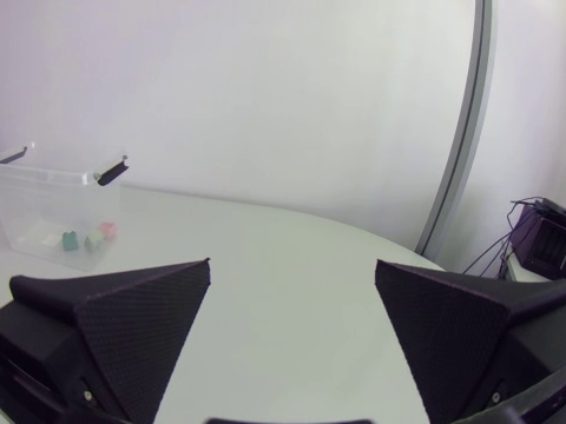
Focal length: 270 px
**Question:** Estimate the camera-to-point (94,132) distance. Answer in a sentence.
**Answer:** The camera is 63.9 centimetres from point (94,132).

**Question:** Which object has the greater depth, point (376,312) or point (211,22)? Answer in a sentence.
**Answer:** Point (211,22) is further.

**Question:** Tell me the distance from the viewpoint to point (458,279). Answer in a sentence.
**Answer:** I'd estimate 6.0 centimetres.

